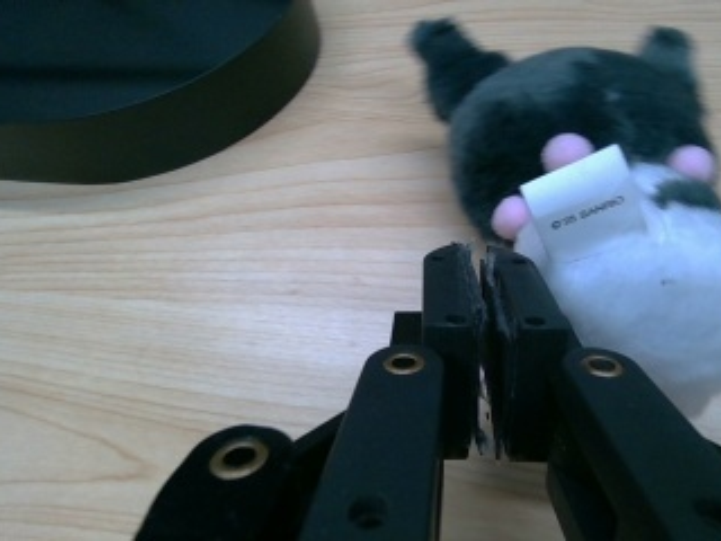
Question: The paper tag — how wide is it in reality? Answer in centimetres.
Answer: About 1.7 cm

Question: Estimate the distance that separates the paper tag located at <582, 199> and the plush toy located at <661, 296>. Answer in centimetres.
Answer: About 2.0 cm

